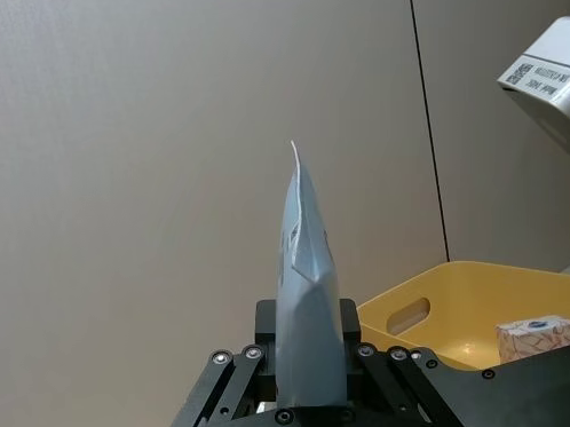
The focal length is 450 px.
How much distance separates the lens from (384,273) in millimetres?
538

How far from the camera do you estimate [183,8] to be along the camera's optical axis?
1.284 feet

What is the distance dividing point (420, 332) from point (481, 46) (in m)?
0.394

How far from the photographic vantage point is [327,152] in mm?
484

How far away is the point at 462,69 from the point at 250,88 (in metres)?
0.325

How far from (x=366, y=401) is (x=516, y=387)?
68 mm

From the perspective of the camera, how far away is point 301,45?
1.504 ft

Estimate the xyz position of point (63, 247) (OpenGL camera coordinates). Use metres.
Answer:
(-0.171, -0.027, -0.349)

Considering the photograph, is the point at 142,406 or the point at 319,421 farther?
the point at 142,406

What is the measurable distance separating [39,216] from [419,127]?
0.428 m

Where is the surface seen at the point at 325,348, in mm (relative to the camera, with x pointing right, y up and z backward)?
(12, -41, -135)

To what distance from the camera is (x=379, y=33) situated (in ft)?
1.687

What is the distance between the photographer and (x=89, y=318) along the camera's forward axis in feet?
1.184

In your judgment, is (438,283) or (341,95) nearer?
(341,95)

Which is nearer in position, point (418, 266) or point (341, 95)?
point (341, 95)

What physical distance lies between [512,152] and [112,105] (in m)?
0.566

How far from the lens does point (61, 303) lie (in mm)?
349

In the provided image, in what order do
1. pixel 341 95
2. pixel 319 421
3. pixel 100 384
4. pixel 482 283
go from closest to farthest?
pixel 319 421 < pixel 100 384 < pixel 341 95 < pixel 482 283

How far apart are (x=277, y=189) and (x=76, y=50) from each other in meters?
0.210

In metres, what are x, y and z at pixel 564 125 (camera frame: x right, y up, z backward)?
(0.068, 0.021, -0.109)

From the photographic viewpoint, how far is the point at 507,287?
544mm

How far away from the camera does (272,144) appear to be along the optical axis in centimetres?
44.6

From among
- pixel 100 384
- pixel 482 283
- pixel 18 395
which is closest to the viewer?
pixel 18 395
